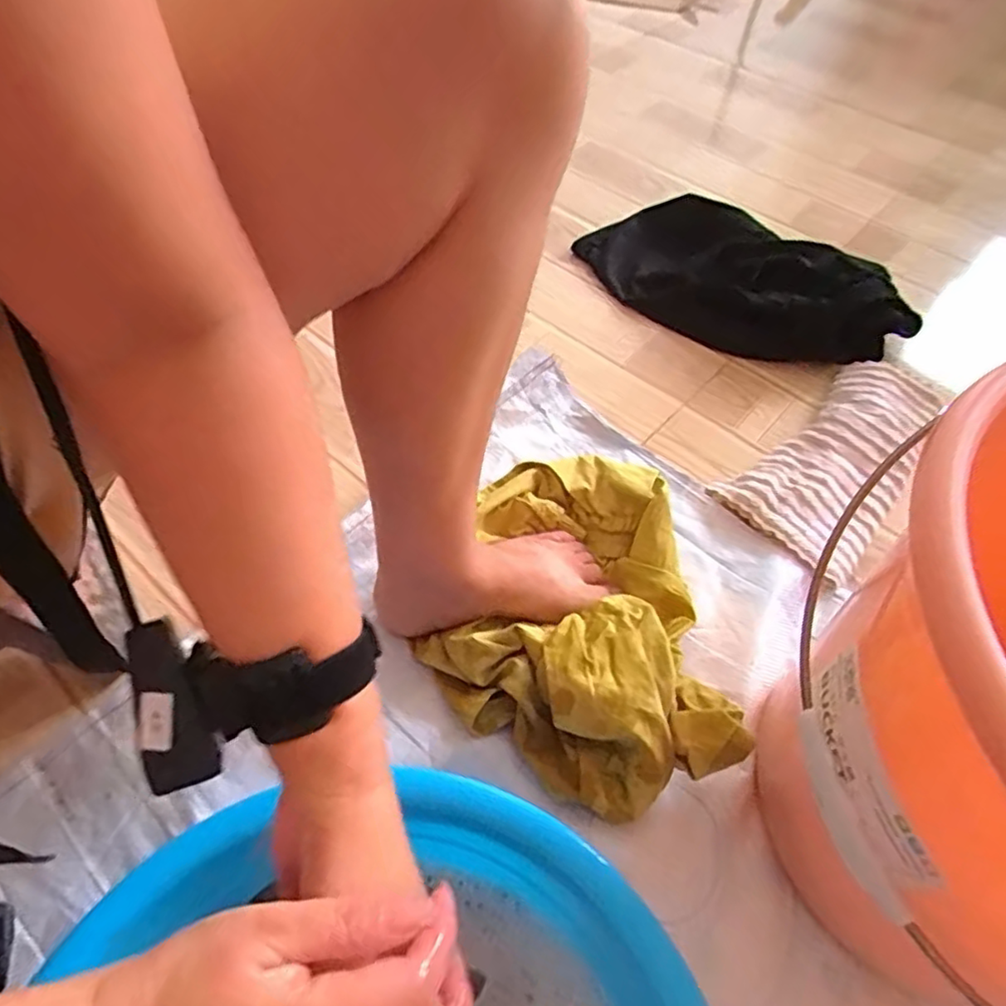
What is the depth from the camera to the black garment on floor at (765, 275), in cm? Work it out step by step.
Edges: (583, 235), (883, 357)
True size parallel to the image plane: about 38.7 cm
Size in pixels = sqrt((883 - 583)^2 + (357 - 235)^2) = 324 px
Focal length: about 650 px
Depth = focal length * true size / size in pixels = 650 * 38.7 / 324 = 77.6 cm
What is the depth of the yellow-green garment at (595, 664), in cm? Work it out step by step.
Edges: (515, 466), (635, 820)
True size parallel to the image plane: about 29.6 cm
Size in pixels = sqrt((635 - 515)^2 + (820 - 466)^2) = 374 px
Depth = focal length * true size / size in pixels = 650 * 29.6 / 374 = 51.4 cm
